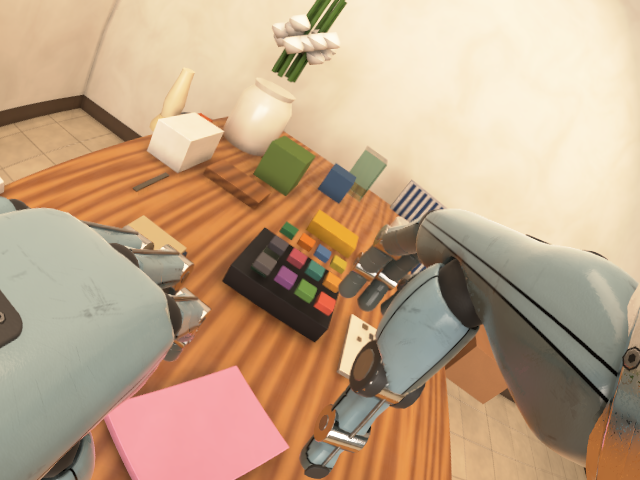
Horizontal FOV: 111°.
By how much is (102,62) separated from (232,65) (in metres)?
1.151

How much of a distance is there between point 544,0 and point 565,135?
789mm

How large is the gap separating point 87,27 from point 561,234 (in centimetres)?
346.8

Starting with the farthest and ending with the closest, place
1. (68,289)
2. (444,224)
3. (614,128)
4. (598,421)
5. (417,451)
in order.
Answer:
(614,128), (417,451), (444,224), (68,289), (598,421)

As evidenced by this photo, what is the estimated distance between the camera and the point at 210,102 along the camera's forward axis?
1844 mm

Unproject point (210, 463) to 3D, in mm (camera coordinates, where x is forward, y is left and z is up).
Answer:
(310, 128, -260)

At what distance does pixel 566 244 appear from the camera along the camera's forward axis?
67.76 inches

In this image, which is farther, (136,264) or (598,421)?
(136,264)

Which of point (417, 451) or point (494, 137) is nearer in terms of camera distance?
point (417, 451)

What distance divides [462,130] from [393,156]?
0.417 metres

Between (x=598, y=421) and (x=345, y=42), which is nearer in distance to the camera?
(x=598, y=421)

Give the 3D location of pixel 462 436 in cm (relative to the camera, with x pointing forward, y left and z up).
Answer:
(172.8, -91.5, -126.2)

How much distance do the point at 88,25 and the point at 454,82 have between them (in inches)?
95.20

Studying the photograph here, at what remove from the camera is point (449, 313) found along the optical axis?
0.097m

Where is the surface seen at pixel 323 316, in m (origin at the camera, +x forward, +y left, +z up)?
(0.632, -0.007, -0.149)

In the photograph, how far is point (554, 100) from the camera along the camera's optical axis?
1.404 m

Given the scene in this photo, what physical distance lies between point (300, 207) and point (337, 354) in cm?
53.3

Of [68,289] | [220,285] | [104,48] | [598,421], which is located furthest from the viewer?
[104,48]

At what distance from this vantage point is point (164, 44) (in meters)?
1.723

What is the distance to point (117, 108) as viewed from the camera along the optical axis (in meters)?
1.983

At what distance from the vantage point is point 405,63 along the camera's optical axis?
5.036 ft

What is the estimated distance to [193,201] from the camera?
754 millimetres

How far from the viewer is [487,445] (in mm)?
1766
